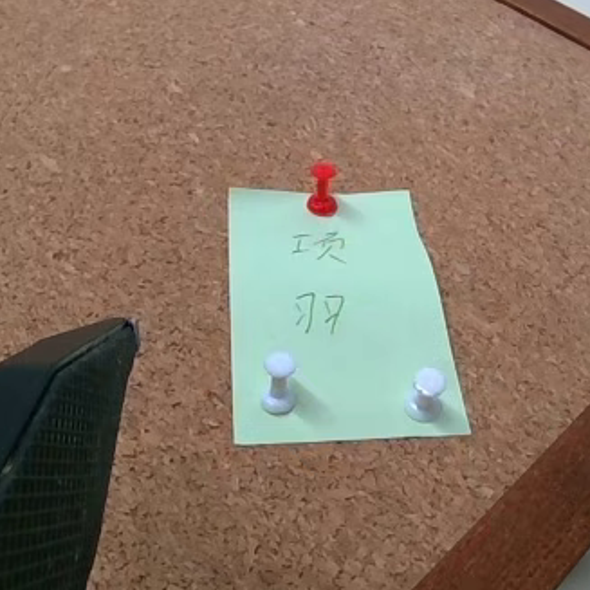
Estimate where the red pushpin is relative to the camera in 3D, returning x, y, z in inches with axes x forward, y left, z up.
(7.4, -0.1, 0.9)
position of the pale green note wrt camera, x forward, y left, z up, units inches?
(6.6, -0.3, -0.4)
